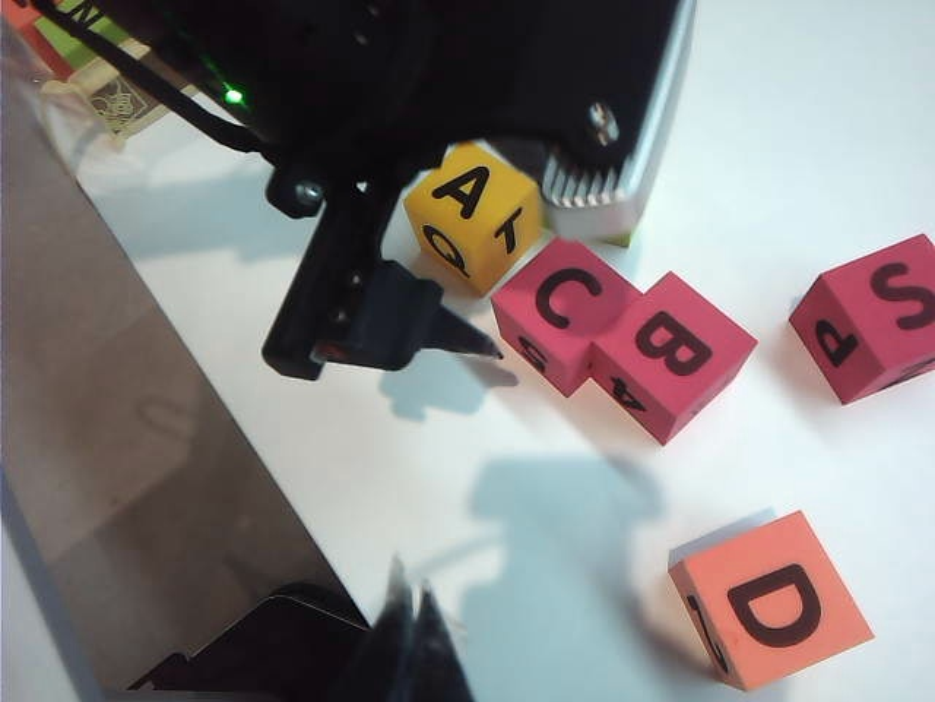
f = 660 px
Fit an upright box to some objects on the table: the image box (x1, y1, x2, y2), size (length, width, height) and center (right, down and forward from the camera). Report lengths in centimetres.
red letter block: [592, 272, 757, 445]; [5.5, 5.3, 5.0]; [9.5, 0.8, 31.7] cm

